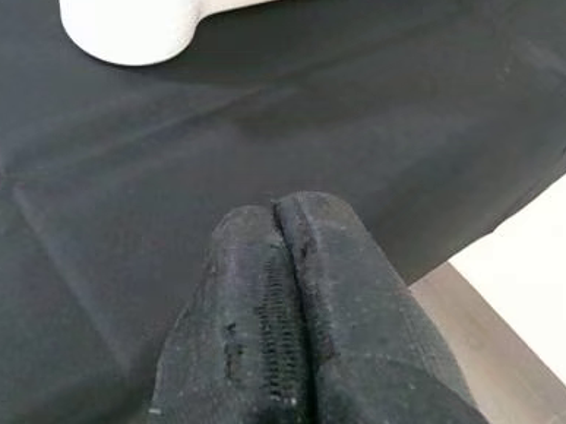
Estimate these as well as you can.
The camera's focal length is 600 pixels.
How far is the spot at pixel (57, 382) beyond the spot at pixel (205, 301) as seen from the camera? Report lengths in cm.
8.3 centimeters.

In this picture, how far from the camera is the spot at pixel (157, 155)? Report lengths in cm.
19.8 centimeters.

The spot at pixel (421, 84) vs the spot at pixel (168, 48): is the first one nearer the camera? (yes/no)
No.

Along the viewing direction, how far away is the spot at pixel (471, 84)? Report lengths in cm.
27.6 centimeters.

